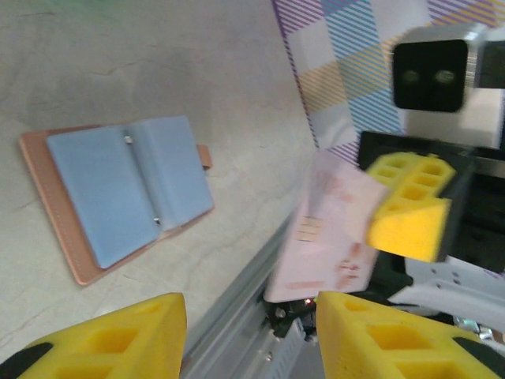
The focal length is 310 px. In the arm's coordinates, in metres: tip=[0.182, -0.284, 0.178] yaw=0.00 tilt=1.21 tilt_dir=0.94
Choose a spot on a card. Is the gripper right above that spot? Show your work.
Card: pixel (325, 256)
Spot straight below the gripper: (11, 314)
Gap right in the image ≈ 0.036 m
Gap up in the image ≈ 0.020 m
Image right, in the arm's axes = (cos(yaw), sin(yaw)) = (cos(0.00), sin(0.00)) = (1.000, 0.000)
Image up, in the arm's axes = (-sin(yaw), cos(yaw)) = (0.000, 1.000)
Move = gap right * image right + gap up * image up = 0.036 * (1.000, 0.000) + 0.020 * (0.000, 1.000) = (0.036, 0.020) m
New position = tip + move = (0.182, -0.284) + (0.036, 0.020) = (0.218, -0.264) m
Distance to move = sqrt(0.036^2 + 0.020^2) = 0.041 m
Lined up (within 0.02 m)? 0.041 >= 0.02, so no
